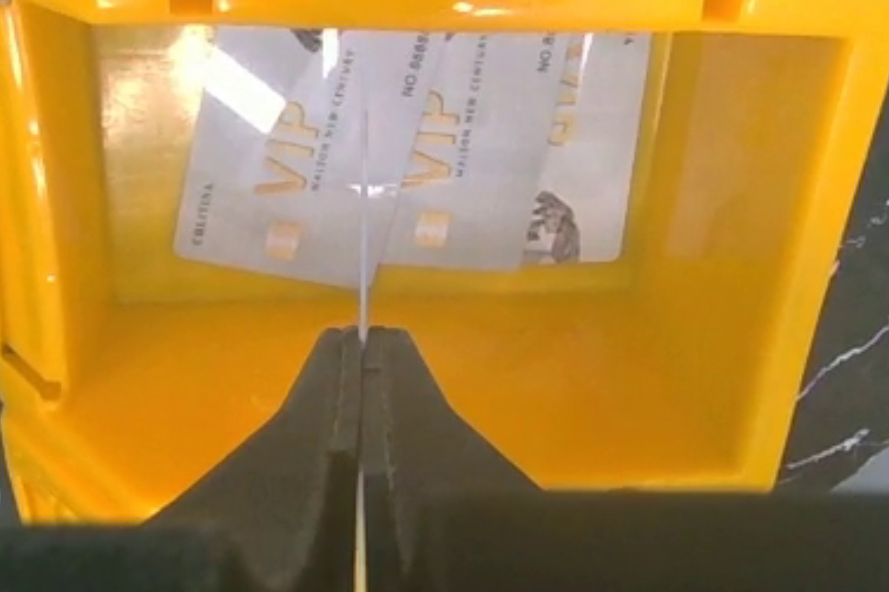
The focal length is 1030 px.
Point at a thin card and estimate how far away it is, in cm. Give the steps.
Position in the image: (284, 168)
Edges: (198, 125), (404, 164)
Size in the image = √((404 - 198)² + (164 - 125)²) = 210 px
Actual size ≈ 5.3 cm
Depth = focal length × actual size / size in the image = 1030 × 5.3 / 210 = 26.0 cm
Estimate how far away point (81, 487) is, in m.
0.225
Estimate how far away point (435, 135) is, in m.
0.260
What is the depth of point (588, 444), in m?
0.231
